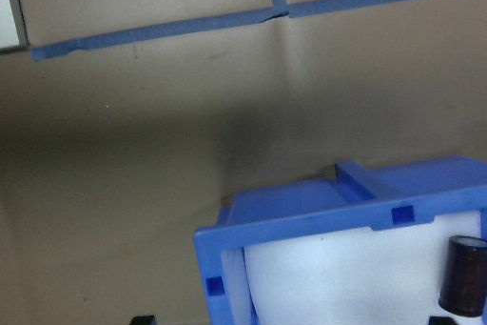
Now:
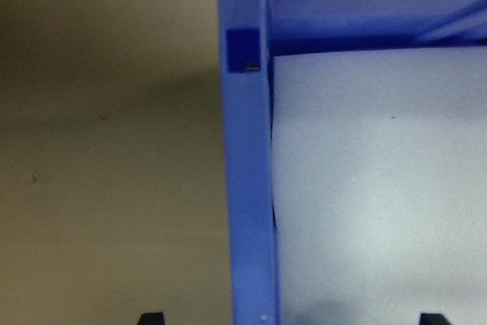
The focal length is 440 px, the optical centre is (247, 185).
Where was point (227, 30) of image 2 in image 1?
[206, 279]
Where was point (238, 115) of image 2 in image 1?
[218, 316]
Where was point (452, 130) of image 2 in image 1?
[363, 235]
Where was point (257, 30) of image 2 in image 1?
[221, 277]
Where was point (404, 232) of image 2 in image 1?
[343, 304]
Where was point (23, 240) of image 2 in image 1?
out of view
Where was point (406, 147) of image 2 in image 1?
[335, 250]
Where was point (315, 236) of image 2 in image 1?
[284, 316]
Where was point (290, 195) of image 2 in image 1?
[263, 292]
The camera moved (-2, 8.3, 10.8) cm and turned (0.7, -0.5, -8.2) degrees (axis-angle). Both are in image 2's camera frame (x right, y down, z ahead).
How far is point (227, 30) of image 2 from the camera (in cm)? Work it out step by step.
Match in image 1: (206, 279)
Lens distortion: small
With the camera's turn undone = (206, 279) rotated by (-0.7, 0.5, 8.2) degrees = (196, 278)
Shift in y = 278 - 30 = 248 px
Pixels from centre = 278 - 185 = 93 px
Depth = (focal length * move down - pixels from centre * move ahead) / shift = (440 * 8.3 - 93 * 10.8) / 248 = (3652 - 1004.4) / 248 = 2647.6 / 248 = 10.7 cm
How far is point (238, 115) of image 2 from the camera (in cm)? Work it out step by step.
Match in image 1: (218, 316)
Lens distortion: small
With the camera's turn undone = (218, 316) rotated by (-0.7, 0.5, 8.2) degrees = (203, 317)
Shift in y = 317 - 115 = 202 px
Pixels from centre = 317 - 185 = 132 px
Depth = (focal length * move down - pixels from centre * move ahead) / shift = (440 * 8.3 - 132 * 10.8) / 202 = (3652 - 1425.6) / 202 = 2226.4 / 202 = 11.0 cm
